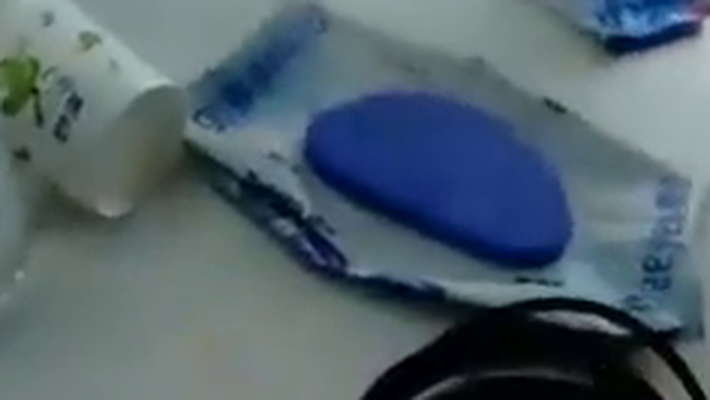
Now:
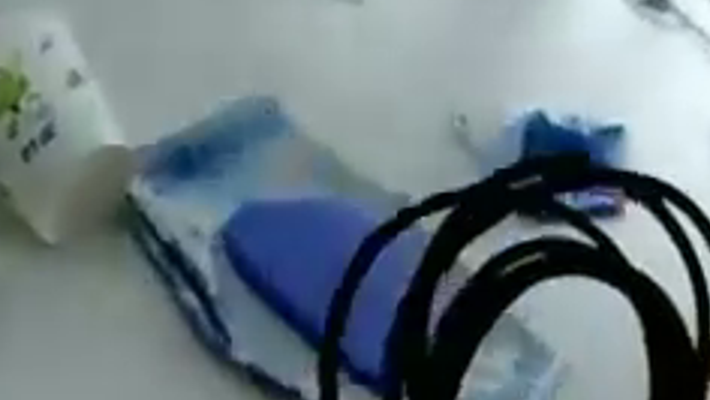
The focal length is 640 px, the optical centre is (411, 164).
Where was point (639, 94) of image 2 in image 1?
out of view
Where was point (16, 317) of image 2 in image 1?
[101, 311]
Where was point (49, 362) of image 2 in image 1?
[150, 347]
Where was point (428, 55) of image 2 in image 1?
out of view
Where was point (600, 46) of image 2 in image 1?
out of view
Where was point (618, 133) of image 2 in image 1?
out of view
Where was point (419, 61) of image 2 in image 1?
out of view
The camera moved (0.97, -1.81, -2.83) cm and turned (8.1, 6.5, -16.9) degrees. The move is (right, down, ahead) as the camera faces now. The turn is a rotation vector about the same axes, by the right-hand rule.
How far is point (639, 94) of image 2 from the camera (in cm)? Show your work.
Same point in image 1: out of view, so can't triangulate
Depth by eye ≈ 70.6 cm
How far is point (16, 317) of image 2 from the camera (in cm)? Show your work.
Same point in image 1: (101, 311)
Lens distortion: too large to triangulate
Depth by eye ≈ 20.0 cm
